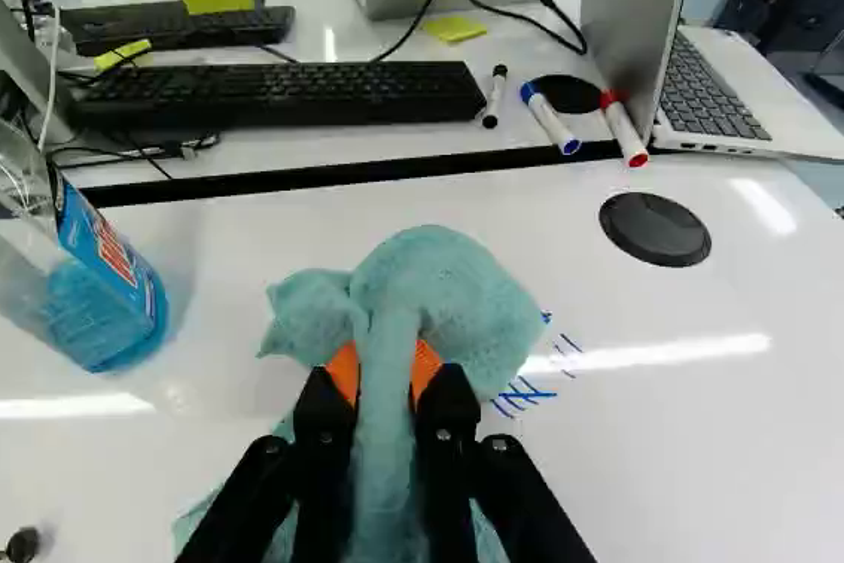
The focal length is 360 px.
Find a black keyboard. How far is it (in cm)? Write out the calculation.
Position in the image: (386, 93)
Opposite edges: (80, 100), (479, 90)
Size in the image = sqrt((479 - 80)^2 + (100 - 90)^2) = 399 px
Actual size: about 43.2 cm
Distance = focal length * actual size / size in the image = 360 * 43.2 / 399 = 39.0 cm
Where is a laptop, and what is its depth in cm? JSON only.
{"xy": [700, 90], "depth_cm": 40.5}
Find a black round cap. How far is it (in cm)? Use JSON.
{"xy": [651, 227], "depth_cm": 30.7}
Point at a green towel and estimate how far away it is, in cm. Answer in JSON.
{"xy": [429, 283], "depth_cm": 15.9}
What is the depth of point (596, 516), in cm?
19.3
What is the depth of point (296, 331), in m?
0.18
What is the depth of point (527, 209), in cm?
32.7
